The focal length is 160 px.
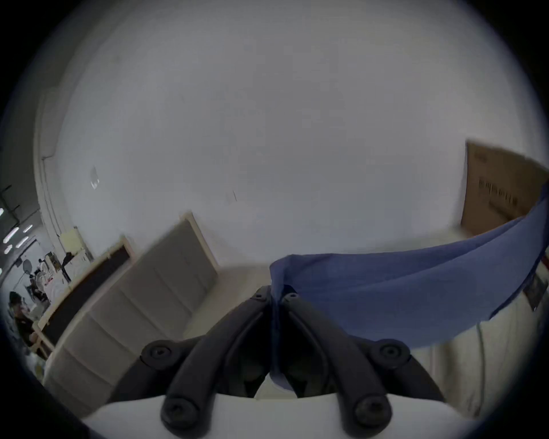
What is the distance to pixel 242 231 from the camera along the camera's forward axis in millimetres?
758

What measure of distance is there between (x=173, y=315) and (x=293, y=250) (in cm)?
61.1

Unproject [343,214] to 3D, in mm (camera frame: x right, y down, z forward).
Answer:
(283, -25, 636)

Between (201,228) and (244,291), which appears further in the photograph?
(201,228)

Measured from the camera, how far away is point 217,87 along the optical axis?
472 millimetres

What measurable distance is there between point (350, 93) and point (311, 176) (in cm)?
35.2

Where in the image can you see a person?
(17,315)

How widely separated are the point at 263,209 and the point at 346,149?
1.342ft

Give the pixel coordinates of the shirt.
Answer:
(387, 284)

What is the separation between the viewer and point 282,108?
1.600ft

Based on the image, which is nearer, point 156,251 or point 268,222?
point 156,251

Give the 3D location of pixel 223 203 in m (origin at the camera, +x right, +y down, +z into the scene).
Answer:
(-0.231, -0.078, 0.708)

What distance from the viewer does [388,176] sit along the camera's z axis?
525 millimetres

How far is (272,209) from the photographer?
0.680 metres

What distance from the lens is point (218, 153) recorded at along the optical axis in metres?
0.603

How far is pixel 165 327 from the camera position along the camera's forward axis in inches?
17.49

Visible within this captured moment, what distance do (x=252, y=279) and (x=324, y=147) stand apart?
622 millimetres

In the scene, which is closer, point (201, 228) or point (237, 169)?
point (237, 169)

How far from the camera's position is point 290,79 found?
0.429m
